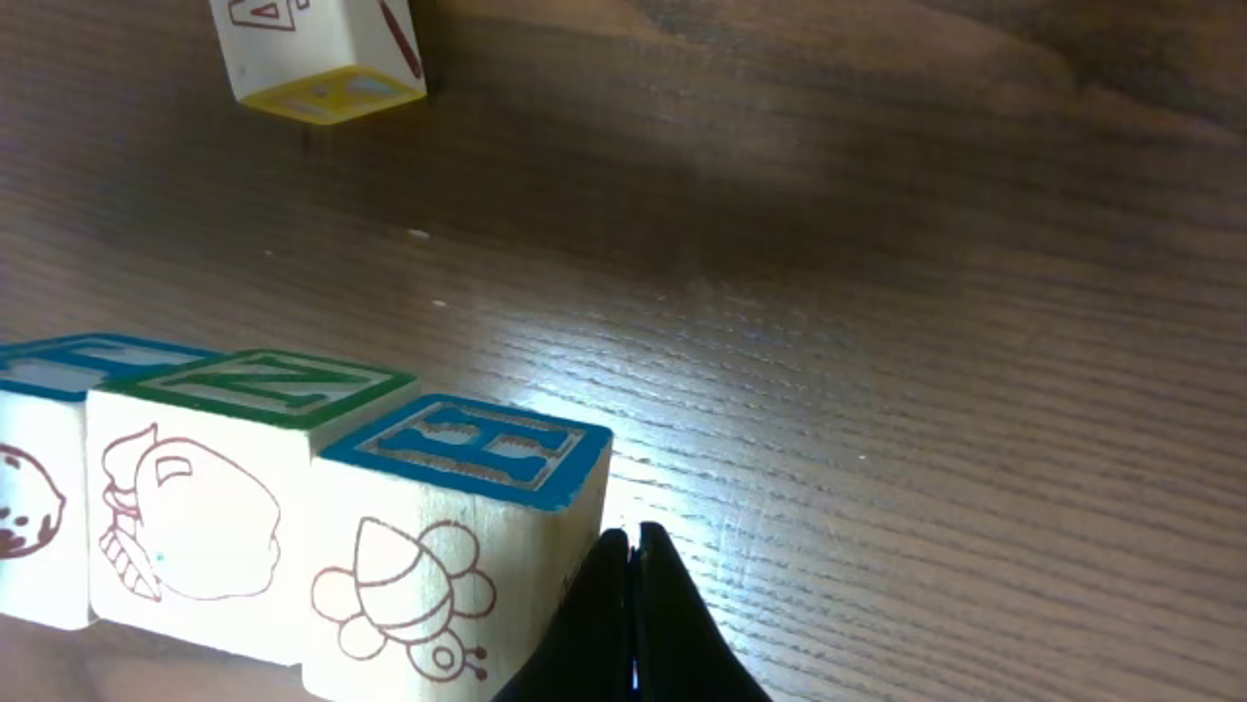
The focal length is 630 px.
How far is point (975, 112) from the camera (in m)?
0.125
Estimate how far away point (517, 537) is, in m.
0.075
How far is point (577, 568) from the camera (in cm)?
8.4
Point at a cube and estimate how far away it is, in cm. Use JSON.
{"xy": [322, 55], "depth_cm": 11.8}
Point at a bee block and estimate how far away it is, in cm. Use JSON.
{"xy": [456, 537], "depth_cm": 7.6}
